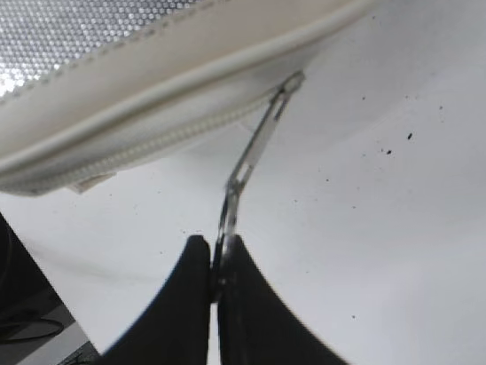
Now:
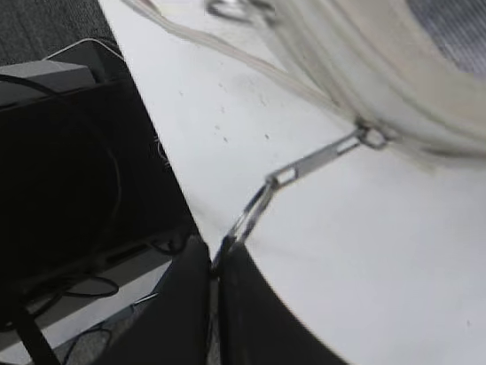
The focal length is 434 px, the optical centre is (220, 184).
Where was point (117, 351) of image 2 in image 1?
on the gripper
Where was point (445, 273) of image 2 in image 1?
[296, 258]
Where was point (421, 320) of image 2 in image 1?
hidden
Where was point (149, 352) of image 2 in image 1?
on the gripper
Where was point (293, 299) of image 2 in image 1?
hidden
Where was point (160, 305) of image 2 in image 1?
on the gripper
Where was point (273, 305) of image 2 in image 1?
on the gripper
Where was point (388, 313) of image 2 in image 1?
hidden
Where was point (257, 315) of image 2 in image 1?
on the gripper
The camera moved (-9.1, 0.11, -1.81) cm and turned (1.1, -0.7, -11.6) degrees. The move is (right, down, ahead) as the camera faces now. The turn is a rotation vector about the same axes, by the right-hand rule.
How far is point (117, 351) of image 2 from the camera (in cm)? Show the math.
Match in image 1: it moves with the camera, so can't triangulate
Estimated depth: about 7.1 cm
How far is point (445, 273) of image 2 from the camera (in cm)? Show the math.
Match in image 1: (296, 258)
Lens distortion: small
Without the rotation = (296, 258) rotated by (-1.1, 0.7, 11.6) degrees = (284, 281)
Shift in x = 284 - 445 = -161 px
Pixels from centre = 284 - 220 = 64 px
Depth = (focal length * move right - pixels from centre * move ahead) / shift = (434 * (-9.1) - 64 * (-1.81)) / (-161) = (-3949.4 - (-115.84)) / (-161) = -3833.56 / (-161) = 23.8 cm
